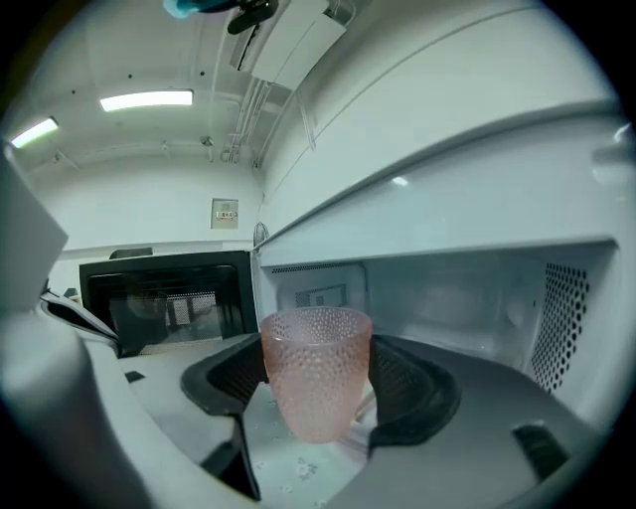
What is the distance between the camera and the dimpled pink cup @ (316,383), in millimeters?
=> 64
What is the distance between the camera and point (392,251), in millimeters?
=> 53
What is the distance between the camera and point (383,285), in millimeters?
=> 320
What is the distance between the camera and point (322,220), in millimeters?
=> 81
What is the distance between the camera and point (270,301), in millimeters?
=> 216
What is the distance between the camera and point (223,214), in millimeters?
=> 2238
